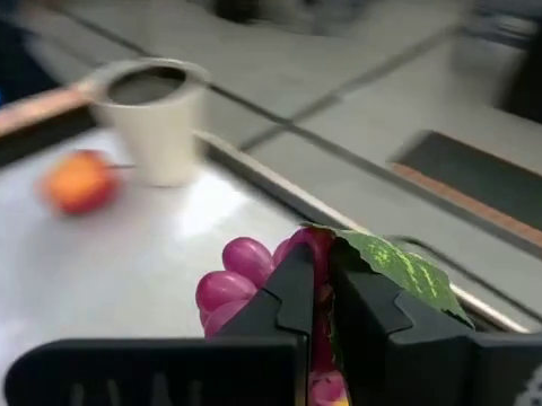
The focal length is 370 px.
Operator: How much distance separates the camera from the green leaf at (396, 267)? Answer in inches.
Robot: 3.6 in.
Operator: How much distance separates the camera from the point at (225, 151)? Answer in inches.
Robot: 22.1 in.
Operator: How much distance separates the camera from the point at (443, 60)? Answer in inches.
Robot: 108.4 in.
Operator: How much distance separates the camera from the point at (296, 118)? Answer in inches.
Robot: 86.2 in.
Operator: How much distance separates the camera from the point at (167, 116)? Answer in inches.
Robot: 17.5 in.
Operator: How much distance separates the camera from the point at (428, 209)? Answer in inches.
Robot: 64.4 in.
